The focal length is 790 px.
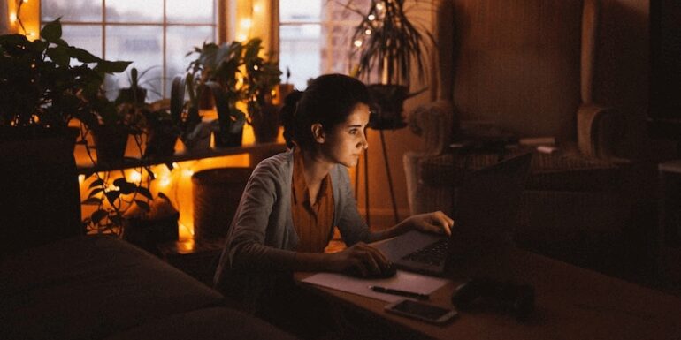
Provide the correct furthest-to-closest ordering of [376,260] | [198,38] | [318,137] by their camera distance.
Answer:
[198,38] → [318,137] → [376,260]

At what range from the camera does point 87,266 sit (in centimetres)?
201

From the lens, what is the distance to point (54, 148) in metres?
2.30

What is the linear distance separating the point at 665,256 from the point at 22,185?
2.67 metres

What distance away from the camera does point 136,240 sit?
11.3 ft

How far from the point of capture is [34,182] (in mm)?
2236

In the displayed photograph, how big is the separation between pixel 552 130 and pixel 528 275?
106 inches

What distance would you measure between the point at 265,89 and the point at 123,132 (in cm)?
83

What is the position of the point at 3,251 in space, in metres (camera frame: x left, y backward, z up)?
(0.94, -2.19, -0.23)

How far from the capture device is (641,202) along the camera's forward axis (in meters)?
4.58

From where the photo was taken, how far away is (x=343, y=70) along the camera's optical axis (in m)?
4.47

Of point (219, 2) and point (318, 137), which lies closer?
point (318, 137)

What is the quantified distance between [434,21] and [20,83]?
2.33 meters

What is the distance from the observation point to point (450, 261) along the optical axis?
1.52 meters

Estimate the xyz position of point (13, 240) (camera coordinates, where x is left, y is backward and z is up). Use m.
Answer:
(0.92, -2.21, -0.20)

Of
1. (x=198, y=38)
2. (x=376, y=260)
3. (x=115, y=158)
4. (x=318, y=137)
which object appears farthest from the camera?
(x=198, y=38)

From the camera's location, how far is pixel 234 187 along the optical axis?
11.8 ft

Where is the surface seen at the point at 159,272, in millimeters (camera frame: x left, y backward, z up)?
(461, -2002, -261)

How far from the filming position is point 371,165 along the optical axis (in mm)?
4496

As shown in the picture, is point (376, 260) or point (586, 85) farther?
point (586, 85)

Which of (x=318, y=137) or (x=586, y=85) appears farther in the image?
(x=586, y=85)

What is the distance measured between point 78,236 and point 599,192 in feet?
7.87

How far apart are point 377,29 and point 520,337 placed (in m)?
2.89
